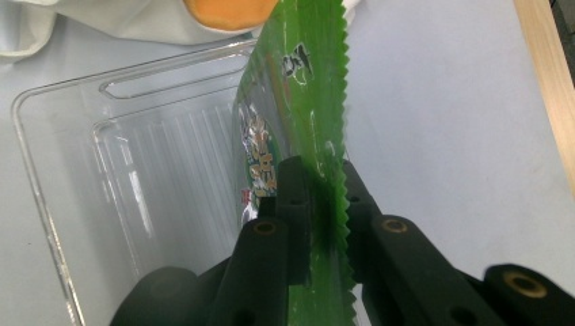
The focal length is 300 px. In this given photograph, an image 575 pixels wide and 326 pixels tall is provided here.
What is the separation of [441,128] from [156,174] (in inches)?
9.62

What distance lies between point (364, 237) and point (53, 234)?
229 mm

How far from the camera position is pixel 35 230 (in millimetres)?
206

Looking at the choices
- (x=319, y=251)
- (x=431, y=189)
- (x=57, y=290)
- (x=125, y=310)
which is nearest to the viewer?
(x=125, y=310)

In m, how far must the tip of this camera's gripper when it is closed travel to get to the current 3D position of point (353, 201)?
0.033

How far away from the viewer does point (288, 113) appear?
4.20 inches

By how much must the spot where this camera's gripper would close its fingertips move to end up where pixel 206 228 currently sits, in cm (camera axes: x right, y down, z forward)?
(-7.0, 4.4, 11.1)

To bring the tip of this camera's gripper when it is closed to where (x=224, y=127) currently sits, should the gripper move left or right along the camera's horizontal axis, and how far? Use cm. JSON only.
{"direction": "left", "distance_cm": 5.7}

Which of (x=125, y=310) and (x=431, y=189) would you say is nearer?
(x=125, y=310)

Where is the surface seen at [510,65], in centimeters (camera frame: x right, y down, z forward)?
(21.4, -9.2, 28.0)

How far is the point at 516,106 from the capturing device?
0.915 feet

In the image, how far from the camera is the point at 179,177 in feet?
0.727

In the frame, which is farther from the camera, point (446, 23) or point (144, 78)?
point (446, 23)

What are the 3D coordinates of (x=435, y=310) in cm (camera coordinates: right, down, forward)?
(2.4, 2.4, 4.7)

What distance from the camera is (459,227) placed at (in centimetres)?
26.5

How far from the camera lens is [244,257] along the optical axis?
0.062 m

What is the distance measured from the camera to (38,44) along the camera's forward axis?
0.209 metres

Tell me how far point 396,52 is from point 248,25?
133mm

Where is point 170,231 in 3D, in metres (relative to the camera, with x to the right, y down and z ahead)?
(-0.087, 0.051, 0.219)

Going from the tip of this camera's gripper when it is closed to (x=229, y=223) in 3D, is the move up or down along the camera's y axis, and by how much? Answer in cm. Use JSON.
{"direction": "down", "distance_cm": 4.0}

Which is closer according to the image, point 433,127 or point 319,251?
point 319,251

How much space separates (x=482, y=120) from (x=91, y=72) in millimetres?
331

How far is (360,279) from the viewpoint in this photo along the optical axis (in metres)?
0.077

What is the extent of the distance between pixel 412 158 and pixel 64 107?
0.914ft

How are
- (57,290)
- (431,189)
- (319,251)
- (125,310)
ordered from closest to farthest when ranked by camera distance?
1. (125,310)
2. (319,251)
3. (57,290)
4. (431,189)

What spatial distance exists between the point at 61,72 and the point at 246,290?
239 mm

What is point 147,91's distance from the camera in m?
0.221
